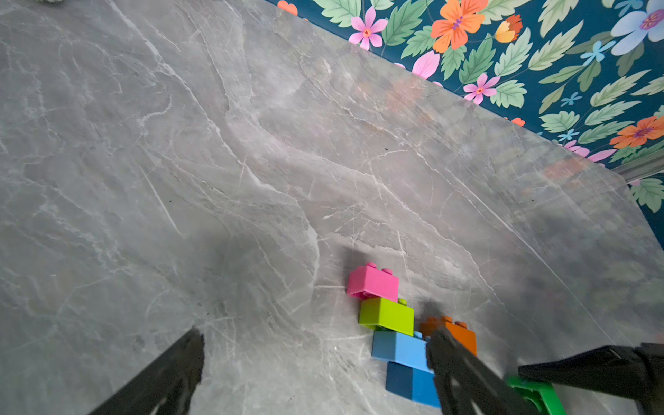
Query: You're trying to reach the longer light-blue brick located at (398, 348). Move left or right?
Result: right
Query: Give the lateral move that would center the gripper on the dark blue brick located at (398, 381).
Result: right by 6.0 centimeters
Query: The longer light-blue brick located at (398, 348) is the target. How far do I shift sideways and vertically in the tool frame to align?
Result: right by 5.8 centimeters, down by 7.7 centimeters
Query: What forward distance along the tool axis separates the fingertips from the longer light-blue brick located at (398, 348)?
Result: about 4.8 centimeters
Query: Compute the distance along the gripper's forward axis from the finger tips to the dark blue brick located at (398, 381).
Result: about 4.1 centimeters
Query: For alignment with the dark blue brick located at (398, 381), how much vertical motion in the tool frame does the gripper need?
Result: down by 10.4 centimeters
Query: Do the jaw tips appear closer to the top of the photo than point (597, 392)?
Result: yes
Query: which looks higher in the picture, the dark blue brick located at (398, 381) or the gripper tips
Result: the gripper tips
